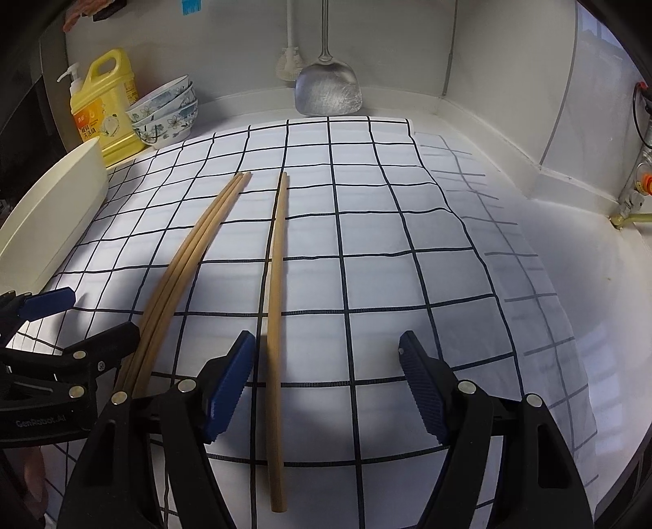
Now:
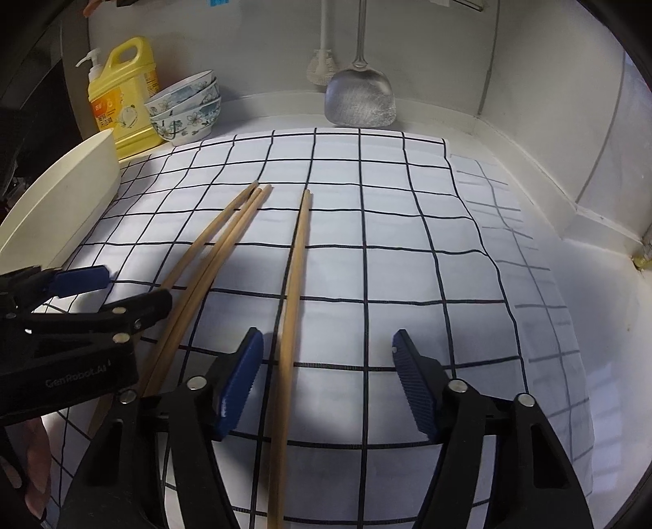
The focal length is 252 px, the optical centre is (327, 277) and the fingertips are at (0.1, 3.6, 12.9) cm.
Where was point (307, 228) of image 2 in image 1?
[286, 203]
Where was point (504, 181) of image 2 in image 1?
[468, 151]
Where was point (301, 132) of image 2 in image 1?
[274, 125]
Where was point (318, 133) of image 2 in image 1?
[290, 124]
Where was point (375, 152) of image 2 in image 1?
[344, 136]
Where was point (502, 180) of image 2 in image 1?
[466, 151]
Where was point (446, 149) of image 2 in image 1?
[410, 128]
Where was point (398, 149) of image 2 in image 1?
[365, 131]
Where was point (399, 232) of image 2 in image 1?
[368, 199]
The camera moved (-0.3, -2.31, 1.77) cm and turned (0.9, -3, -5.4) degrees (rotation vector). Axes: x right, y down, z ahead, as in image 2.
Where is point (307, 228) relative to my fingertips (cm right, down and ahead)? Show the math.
Same point in image 1: (286, 203)
Lens distortion: too large to triangulate
Depth ≈ 17.2 cm
Right of the camera = (x - centre x) × depth / focal length = (307 - 327) × 17.2 / 252 = -1.4 cm
Down from the camera = (y - centre y) × depth / focal length = (228 - 277) × 17.2 / 252 = -3.3 cm
Offset = (right, down, depth) - fingertips = (-1.4, -3.3, 17.2) - (0.1, 3.6, 12.9) = (-1.5, -6.9, 4.3) cm
If I closed now, would that point be between the fingertips? no
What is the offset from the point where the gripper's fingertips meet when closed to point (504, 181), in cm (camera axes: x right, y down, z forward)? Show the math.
Same point in image 1: (468, 151)
Lens distortion: too large to triangulate
Depth ≈ 21.6 cm
Right of the camera ≈ 20.0 cm
Down from the camera ≈ -10.9 cm
Offset = (right, down, depth) - fingertips = (20.0, -10.9, 21.6) - (0.1, 3.6, 12.9) = (19.9, -14.5, 8.7) cm
If I closed now, would that point be between the fingertips? no
